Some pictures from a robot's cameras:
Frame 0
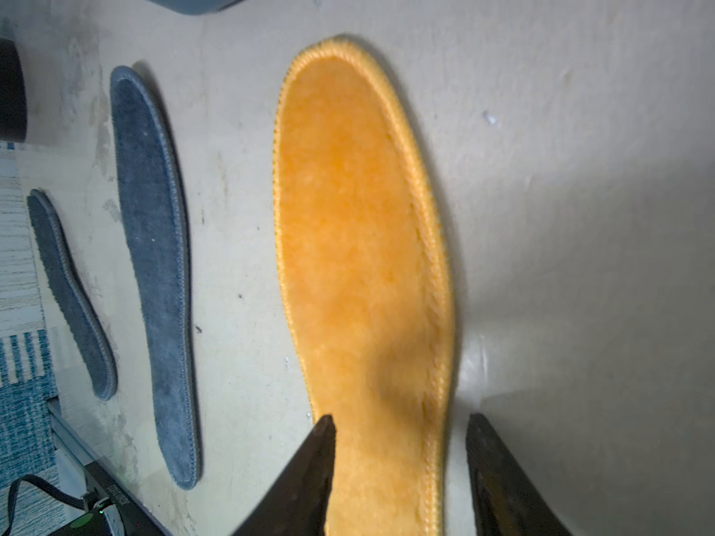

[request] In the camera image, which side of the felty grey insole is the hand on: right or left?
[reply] right
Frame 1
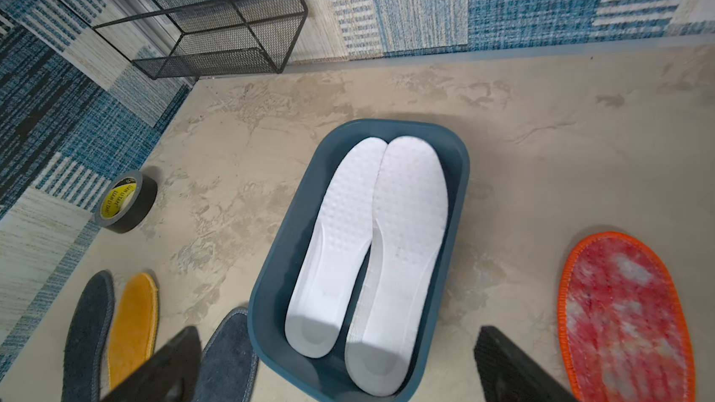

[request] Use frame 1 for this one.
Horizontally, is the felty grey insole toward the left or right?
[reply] left
